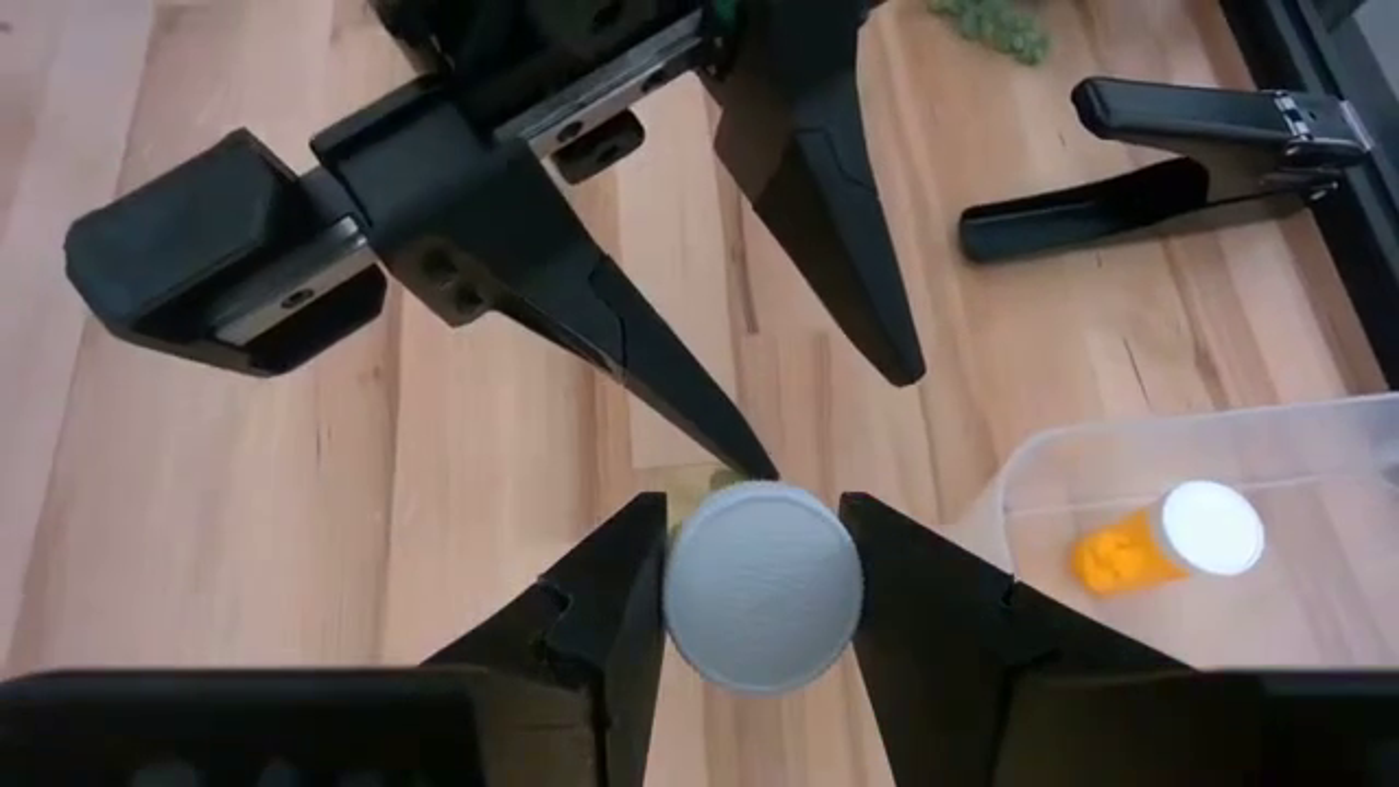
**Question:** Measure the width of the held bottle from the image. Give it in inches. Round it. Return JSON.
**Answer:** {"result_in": 1}

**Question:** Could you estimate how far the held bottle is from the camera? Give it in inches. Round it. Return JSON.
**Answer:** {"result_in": 3}

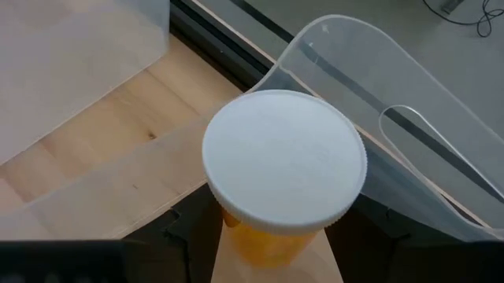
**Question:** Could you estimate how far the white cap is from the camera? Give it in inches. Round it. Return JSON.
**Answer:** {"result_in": 3}

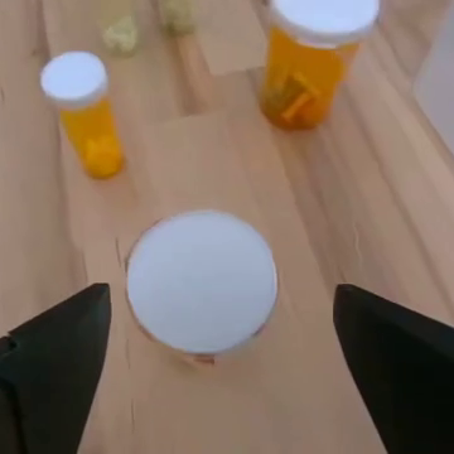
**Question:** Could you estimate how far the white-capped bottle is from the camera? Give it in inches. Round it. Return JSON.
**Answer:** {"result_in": 5}

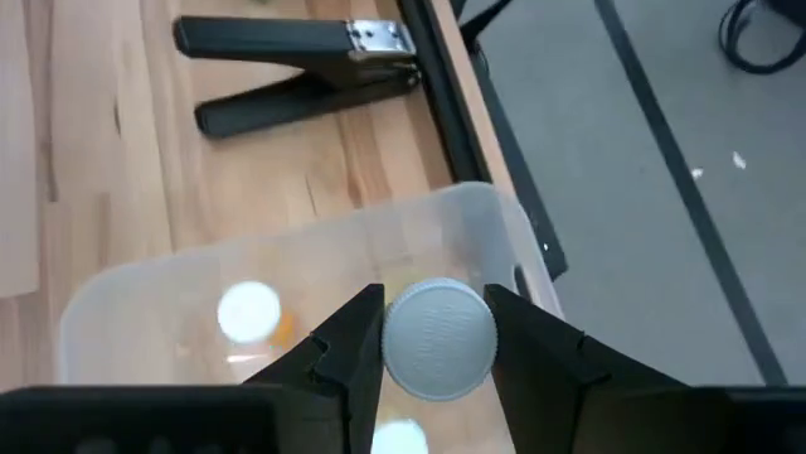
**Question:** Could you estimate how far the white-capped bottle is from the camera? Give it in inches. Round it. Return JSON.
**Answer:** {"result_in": 3}

